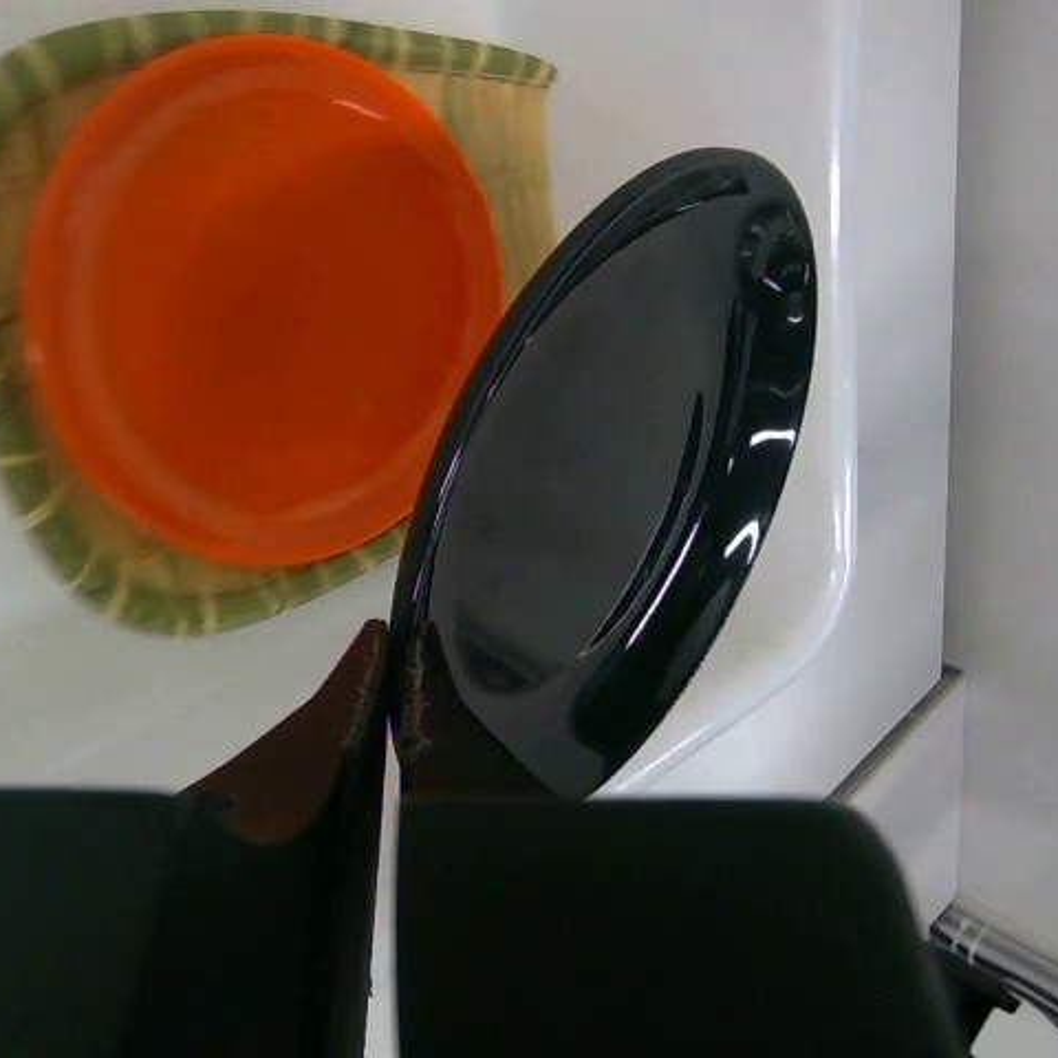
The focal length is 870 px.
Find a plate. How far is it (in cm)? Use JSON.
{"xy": [265, 287], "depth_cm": 25.5}
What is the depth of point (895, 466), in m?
0.582
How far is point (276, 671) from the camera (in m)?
0.322
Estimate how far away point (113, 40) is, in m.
0.210
